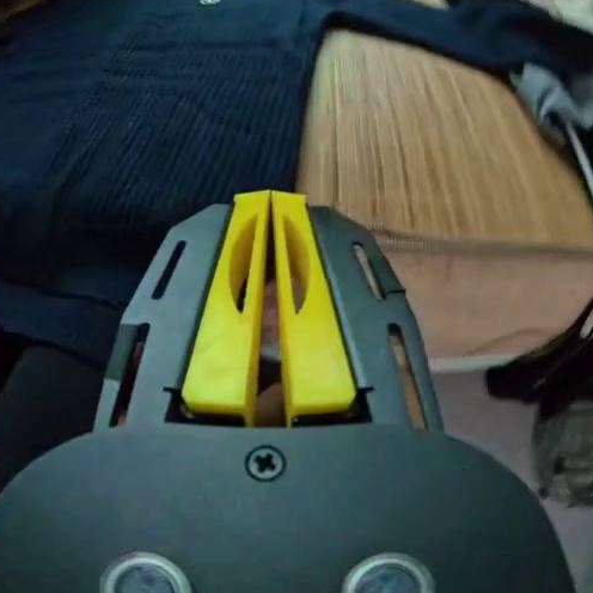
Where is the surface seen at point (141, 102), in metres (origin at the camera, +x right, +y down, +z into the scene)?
(-0.142, -0.170, 0.246)

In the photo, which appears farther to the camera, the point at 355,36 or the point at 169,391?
the point at 355,36

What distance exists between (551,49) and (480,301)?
1.078ft

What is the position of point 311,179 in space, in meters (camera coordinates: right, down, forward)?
(0.012, -0.085, 0.236)

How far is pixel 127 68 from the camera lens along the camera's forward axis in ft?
0.86

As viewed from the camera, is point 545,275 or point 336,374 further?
point 545,275

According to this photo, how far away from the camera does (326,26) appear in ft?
1.00

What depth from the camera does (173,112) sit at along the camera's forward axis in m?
0.24

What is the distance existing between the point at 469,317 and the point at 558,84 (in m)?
0.27

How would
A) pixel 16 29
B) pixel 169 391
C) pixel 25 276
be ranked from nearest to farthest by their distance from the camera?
1. pixel 169 391
2. pixel 25 276
3. pixel 16 29

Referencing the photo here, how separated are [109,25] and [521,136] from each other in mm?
514

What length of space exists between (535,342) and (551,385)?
3.49 inches

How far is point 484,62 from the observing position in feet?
0.95

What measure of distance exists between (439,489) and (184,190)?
8.96 inches

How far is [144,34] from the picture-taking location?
0.929ft

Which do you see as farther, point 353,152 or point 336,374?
point 353,152

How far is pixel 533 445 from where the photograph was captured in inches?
26.14

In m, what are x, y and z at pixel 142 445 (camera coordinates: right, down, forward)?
(-0.025, 0.027, 0.052)

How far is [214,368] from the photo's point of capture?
6.9 cm

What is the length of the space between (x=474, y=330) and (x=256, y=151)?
0.24 meters

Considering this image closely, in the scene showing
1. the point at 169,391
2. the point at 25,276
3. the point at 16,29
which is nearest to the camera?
the point at 169,391

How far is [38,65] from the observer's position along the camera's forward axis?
0.27 metres

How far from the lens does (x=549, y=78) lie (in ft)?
0.81
